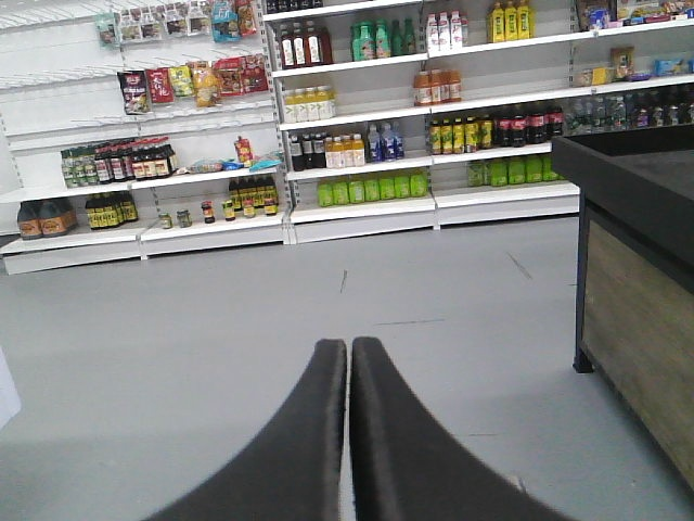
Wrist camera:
The real-world distance between the spot at x=487, y=372 and the spot at x=498, y=62 is approximately 7.1 feet.
The spot at x=562, y=480 lies at roughly 4.3 feet from the camera.
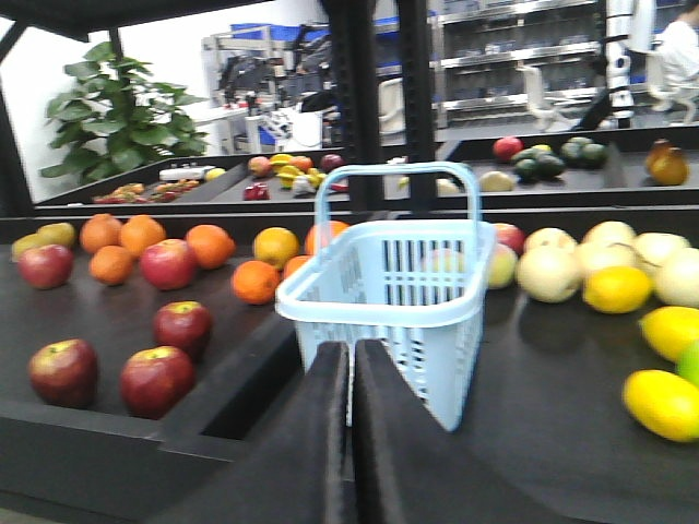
The real-world distance between the spot at x=521, y=171 and the spot at x=553, y=467 is approximately 3.5 feet.
The spot at x=204, y=330 lies at roughly 2.4 feet from the camera.
